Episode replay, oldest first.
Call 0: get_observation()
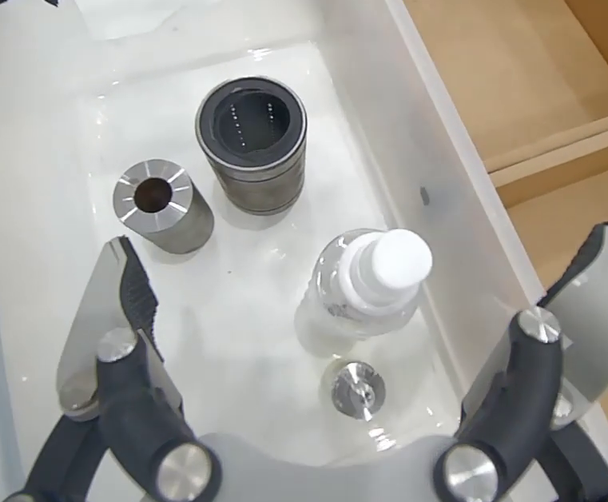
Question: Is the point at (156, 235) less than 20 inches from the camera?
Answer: yep

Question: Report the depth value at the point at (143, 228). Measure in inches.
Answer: 7.4 inches

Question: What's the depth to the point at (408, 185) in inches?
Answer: 8.1 inches

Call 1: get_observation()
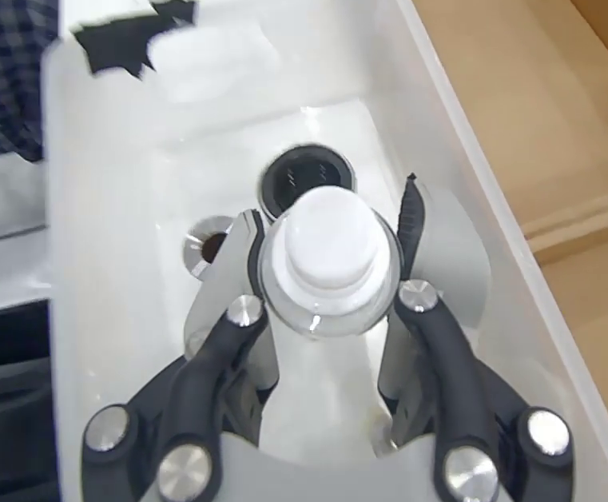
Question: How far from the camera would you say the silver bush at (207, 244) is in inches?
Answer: 8.5 inches

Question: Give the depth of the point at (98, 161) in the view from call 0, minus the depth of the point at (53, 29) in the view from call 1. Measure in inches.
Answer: -5.1 inches

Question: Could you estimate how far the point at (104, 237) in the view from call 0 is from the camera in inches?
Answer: 9.4 inches

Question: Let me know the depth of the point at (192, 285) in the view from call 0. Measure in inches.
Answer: 9.2 inches

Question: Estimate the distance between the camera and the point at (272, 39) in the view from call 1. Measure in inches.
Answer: 8.7 inches

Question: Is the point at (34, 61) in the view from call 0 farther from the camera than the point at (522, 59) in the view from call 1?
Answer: nope

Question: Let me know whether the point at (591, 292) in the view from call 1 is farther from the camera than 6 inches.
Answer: yep

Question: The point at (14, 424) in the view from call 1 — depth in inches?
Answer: 21.0 inches

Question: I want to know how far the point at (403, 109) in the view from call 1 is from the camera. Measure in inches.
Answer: 9.1 inches

